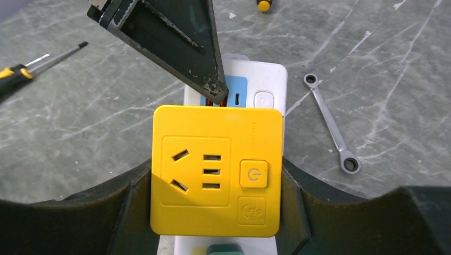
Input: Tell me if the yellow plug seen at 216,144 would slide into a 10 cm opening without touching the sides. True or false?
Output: True.
